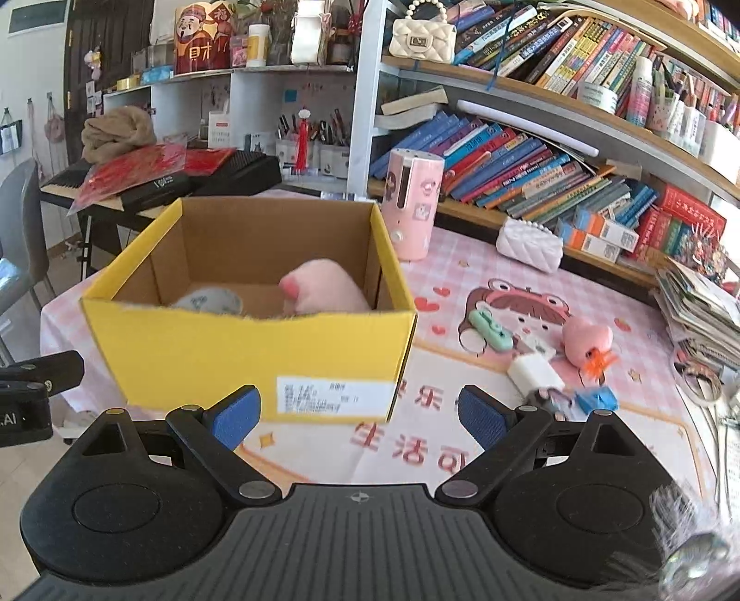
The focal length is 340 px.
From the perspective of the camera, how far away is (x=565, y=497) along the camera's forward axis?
0.048 m

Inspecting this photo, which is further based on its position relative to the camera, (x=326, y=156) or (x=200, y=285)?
(x=326, y=156)

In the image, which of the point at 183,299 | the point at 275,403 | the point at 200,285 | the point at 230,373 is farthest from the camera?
the point at 200,285

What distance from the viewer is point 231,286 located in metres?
0.430

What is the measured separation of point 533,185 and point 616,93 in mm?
298

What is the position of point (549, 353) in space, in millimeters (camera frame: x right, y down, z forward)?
(227, 54, 363)

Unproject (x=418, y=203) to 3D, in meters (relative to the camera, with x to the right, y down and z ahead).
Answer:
(0.088, -0.152, 0.484)

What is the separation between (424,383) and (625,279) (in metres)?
0.575

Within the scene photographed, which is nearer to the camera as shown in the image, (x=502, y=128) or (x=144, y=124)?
(x=502, y=128)

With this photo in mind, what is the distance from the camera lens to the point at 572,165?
0.585 metres

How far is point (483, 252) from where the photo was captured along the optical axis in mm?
607

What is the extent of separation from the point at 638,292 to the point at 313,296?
0.694 m

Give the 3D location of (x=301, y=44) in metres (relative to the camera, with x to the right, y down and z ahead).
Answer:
(-0.114, -0.525, 0.534)

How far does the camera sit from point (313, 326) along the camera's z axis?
0.215 m

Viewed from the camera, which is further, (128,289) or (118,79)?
(118,79)

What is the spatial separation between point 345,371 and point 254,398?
0.129 metres

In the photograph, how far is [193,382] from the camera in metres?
0.240

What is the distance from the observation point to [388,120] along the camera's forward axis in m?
0.650

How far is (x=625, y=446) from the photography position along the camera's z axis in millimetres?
62

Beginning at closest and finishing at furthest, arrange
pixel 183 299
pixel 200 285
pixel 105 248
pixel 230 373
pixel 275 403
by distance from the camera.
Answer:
1. pixel 230 373
2. pixel 275 403
3. pixel 183 299
4. pixel 200 285
5. pixel 105 248

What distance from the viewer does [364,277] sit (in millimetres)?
429

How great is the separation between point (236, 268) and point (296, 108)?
0.801m

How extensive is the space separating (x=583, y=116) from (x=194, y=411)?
81.2cm
